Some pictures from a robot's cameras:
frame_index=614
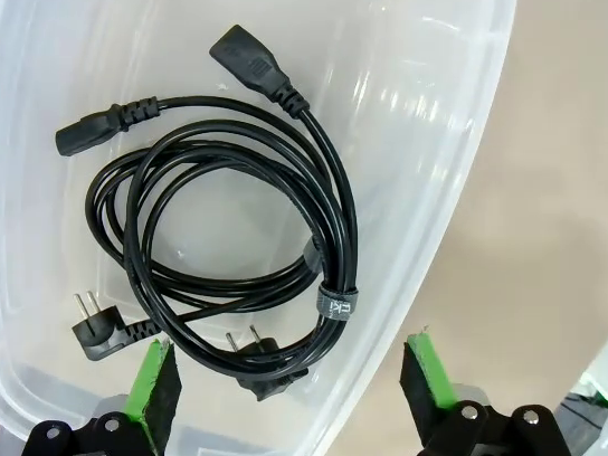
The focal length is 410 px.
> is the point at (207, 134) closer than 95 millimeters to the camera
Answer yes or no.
no
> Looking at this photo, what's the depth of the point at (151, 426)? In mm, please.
It's roughly 99 millimeters from the lens.
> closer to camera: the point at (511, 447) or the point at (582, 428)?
The point at (511, 447) is closer.
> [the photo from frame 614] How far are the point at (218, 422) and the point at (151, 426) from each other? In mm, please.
About 268 millimeters, straight-line.
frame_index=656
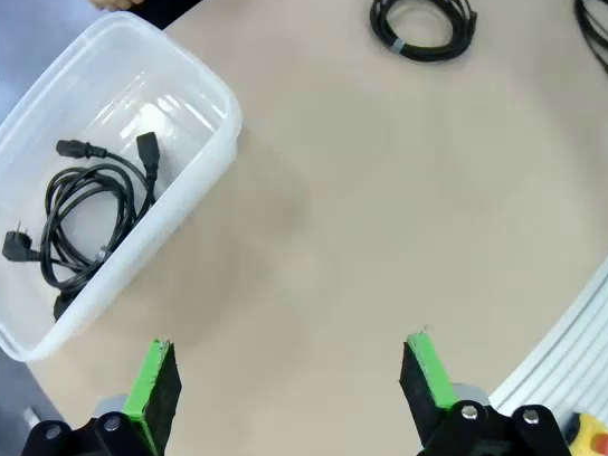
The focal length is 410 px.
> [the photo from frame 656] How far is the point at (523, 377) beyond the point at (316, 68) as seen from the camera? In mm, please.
89 millimeters farther.
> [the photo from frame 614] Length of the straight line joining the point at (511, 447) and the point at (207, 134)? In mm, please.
That's roughly 216 millimeters.
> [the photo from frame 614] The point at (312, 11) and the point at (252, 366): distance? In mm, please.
Best guess: 208 millimeters.
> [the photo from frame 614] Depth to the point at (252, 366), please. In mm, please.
It's about 218 millimeters away.
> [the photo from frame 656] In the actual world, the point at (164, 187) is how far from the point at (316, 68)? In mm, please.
roughly 220 millimeters
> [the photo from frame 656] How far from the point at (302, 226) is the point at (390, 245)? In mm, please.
Estimated: 96 millimeters.
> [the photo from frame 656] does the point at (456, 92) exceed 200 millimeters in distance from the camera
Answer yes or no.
yes
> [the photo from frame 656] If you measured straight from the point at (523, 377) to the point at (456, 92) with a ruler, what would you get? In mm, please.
Approximately 434 millimeters.
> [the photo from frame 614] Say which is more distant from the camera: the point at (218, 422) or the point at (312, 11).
It's the point at (218, 422).
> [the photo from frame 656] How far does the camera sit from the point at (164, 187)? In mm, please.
Approximately 426 millimeters.
